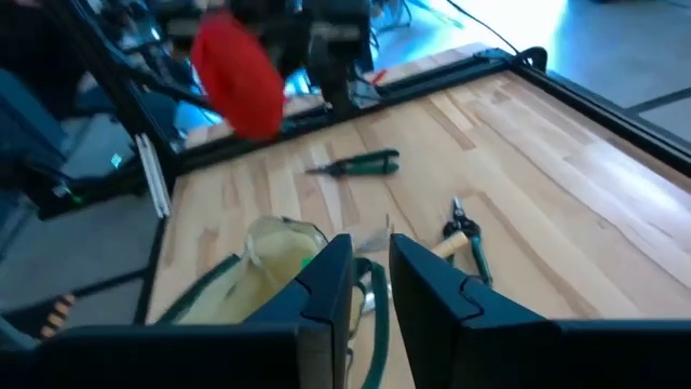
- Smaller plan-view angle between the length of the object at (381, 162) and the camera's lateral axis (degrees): 11 deg
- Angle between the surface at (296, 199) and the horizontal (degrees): 0 deg
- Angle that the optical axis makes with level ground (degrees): 42 deg
